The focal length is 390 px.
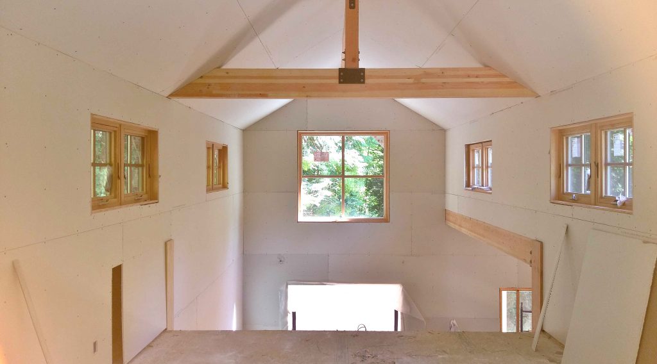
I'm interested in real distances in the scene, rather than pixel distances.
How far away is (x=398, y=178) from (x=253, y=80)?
14.1 feet

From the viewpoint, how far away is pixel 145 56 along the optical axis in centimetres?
313

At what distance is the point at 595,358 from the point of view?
9.43 feet

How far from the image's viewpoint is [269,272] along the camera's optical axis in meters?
7.70

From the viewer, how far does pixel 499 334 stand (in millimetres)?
4047

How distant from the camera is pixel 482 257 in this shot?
7.65 meters

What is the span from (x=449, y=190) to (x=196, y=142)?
4.70 metres

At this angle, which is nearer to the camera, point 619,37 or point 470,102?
point 619,37

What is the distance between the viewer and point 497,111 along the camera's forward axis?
511 centimetres

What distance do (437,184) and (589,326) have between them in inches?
188

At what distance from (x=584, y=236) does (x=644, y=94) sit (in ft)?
4.24

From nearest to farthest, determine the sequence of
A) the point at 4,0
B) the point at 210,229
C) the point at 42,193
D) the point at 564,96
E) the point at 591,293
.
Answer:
the point at 4,0
the point at 42,193
the point at 591,293
the point at 564,96
the point at 210,229

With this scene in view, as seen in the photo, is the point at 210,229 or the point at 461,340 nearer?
the point at 461,340

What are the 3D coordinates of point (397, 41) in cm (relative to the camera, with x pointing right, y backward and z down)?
(87, -496, -177)

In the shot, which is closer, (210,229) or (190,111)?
(190,111)

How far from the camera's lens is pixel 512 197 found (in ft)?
15.7

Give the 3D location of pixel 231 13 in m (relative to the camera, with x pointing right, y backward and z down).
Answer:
(-0.85, -3.43, -1.47)

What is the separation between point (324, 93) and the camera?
13.1 feet

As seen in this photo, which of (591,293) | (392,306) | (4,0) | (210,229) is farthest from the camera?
(392,306)

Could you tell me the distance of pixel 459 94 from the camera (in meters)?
4.07

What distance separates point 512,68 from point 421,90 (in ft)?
2.95

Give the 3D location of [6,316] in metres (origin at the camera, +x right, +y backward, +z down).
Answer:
(-1.67, -2.04, 0.70)

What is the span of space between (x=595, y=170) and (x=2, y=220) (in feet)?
14.1
